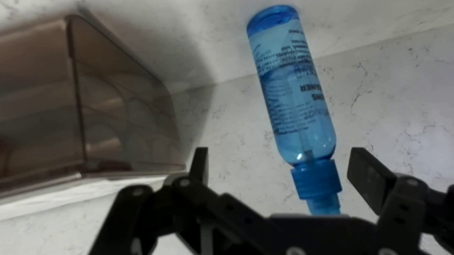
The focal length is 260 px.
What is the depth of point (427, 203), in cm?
10.4
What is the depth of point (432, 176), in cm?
20.9
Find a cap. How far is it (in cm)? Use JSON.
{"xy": [317, 178], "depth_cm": 13.4}
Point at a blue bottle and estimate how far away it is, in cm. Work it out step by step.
Position in the image: (296, 102)
Endpoints: (270, 121), (326, 104)
Apparent size = √((326 - 270)² + (121 - 104)²) = 59 px
True size ≈ 3.1 cm
Depth = focal length · true size / apparent size = 260 · 3.1 / 59 = 13.7 cm
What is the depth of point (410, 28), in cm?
21.7
